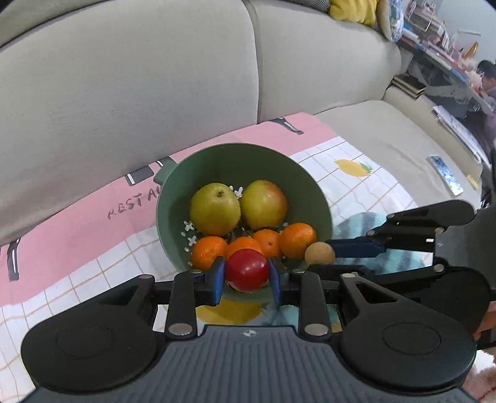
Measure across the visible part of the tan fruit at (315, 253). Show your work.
Actual size ≈ 2.7 cm
Edges: (304, 254), (334, 252)
Size in pixels = √((334 - 304)² + (254 - 252)²) = 30 px
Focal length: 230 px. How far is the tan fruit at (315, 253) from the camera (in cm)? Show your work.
Depth = focal length · actual size / size in pixels = 230 · 2.7 / 30 = 20.7 cm
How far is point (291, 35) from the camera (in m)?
0.399
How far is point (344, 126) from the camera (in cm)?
52.6
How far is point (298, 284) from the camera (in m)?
0.101
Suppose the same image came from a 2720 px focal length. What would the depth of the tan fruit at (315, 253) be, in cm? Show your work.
Depth = focal length · actual size / size in pixels = 2720 · 2.7 / 30 = 244.8 cm
